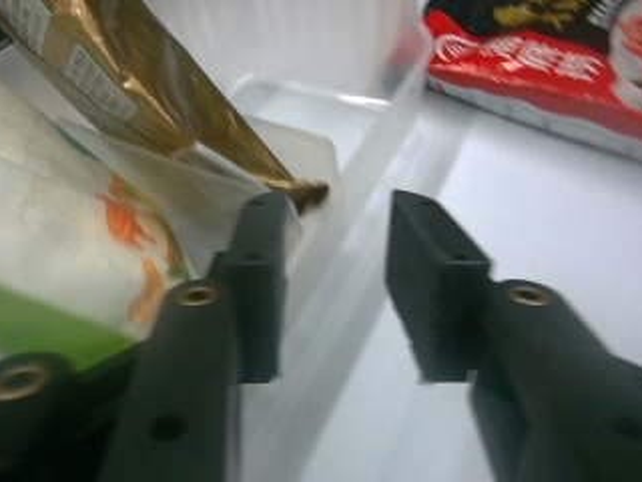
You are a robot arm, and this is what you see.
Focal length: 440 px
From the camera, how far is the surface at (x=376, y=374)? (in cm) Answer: 17.4 cm
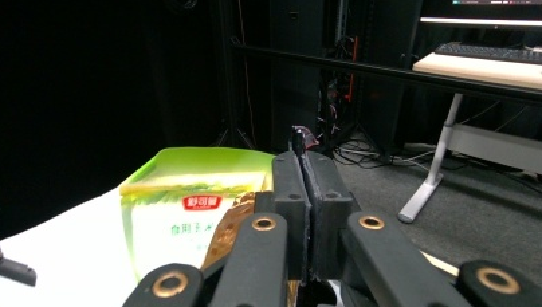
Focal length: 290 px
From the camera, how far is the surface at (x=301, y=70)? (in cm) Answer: 158.6 cm
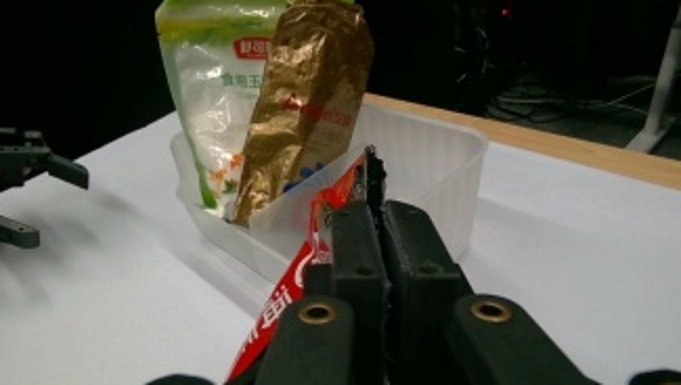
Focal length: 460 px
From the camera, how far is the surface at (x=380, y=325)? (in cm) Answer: 7.8 cm
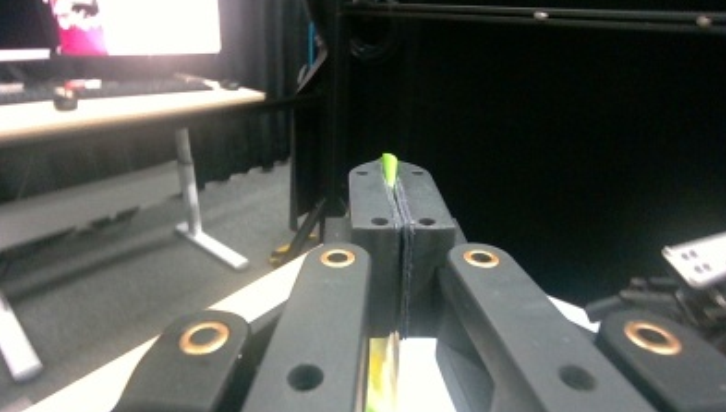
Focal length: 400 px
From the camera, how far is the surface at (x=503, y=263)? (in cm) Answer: 7.6 cm
